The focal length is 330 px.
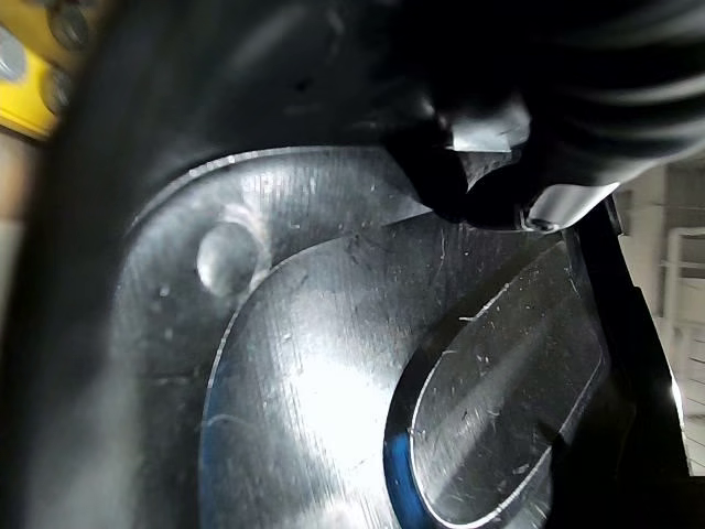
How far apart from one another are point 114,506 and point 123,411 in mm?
20

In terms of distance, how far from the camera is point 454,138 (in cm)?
12.4

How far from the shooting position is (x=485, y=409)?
0.128m

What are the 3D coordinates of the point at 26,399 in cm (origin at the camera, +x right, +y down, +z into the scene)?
(-6.9, 2.6, 6.7)

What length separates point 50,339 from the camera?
72 mm

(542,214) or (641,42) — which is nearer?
(641,42)

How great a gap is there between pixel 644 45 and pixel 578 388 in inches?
6.82

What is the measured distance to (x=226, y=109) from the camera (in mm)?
91

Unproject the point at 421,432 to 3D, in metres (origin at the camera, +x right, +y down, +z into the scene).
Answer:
(0.018, 0.050, 0.105)

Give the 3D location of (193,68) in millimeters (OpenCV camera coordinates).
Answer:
(-40, -48, 78)

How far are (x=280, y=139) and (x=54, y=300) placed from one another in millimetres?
75

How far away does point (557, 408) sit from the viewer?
174mm

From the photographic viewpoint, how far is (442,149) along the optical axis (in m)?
0.129

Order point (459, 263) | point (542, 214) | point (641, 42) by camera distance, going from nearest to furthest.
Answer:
1. point (641, 42)
2. point (542, 214)
3. point (459, 263)

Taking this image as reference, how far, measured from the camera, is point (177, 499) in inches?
3.42

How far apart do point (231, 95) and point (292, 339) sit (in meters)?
0.072

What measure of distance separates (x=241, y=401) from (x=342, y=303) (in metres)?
0.042

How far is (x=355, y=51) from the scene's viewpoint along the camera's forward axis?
7.5 centimetres

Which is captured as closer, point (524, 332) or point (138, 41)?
point (138, 41)

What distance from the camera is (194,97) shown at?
8.3cm

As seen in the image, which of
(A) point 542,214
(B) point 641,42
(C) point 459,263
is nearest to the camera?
(B) point 641,42

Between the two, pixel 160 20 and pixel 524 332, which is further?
pixel 524 332
